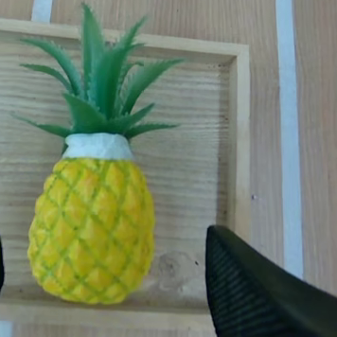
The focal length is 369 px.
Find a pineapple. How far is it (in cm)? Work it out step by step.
Pixel: (93, 227)
Endpoints: (83, 302), (103, 35)
Apparent span = sqrt((103 - 83)^2 + (302 - 35)^2) = 268 px
True span ≈ 11.7 cm
Depth = focal length * true span / apparent span = 369 * 11.7 / 268 = 16.1 cm
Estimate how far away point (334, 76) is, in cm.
24.5
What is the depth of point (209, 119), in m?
0.222
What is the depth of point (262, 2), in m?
0.252
